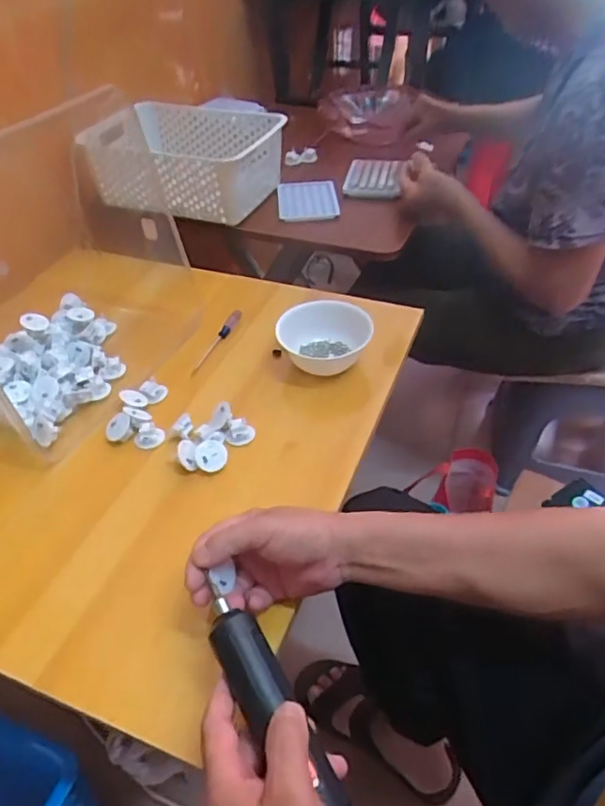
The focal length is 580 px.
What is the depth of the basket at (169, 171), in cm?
98.8
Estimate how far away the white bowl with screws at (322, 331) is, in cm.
71.8
